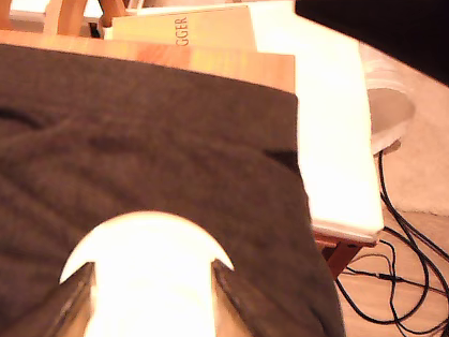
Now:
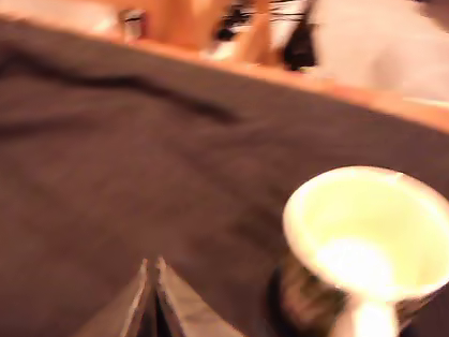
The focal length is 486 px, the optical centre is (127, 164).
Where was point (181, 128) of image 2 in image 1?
out of view
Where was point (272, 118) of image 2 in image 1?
[80, 109]
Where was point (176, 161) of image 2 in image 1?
out of view
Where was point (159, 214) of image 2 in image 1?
out of view
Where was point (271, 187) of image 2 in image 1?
[82, 203]
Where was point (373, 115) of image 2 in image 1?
[188, 82]
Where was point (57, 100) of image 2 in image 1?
out of view
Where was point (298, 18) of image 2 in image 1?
out of view
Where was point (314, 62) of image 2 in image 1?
out of view
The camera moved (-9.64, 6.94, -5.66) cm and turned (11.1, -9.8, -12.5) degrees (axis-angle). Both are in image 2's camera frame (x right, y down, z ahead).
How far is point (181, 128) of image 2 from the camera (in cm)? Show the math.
In image 1: out of view, so can't triangulate
Depth by eye ≈ 41.6 cm
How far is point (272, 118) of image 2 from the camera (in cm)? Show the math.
In image 1: (80, 109)
Lens distortion: small
Without the rotation = (80, 109) rotated by (-11.1, 9.8, 12.5) degrees = (166, 203)
Disparity in x = 166 − 272 = -106 px
Pixels from centre = 166 − 127 = 39 px
Depth = (focal length × move right − pixels from centre × move ahead) / disparity = (486 × (-9.64) − 39 × (-5.66)) / (-106) = (-4685.04 − (-220.74)) / (-106) = -4464.3 / (-106) = 42.1 cm
